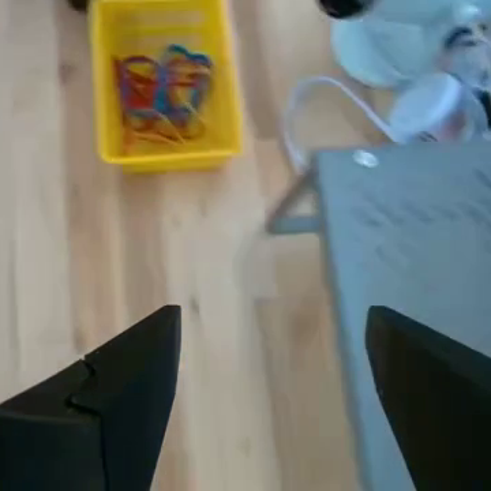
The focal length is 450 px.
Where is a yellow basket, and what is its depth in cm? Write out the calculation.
Location: (137, 26)
Edge pixels: (94, 88), (237, 79)
Span in pixels = √((237 - 94)² + (88 - 79)²) = 143 px
Actual span ≈ 11.8 cm
Distance = focal length · actual span / span in pixels = 450 · 11.8 / 143 = 37.1 cm
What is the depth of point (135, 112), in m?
0.404
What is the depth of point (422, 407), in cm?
8.0
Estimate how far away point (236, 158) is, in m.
0.420
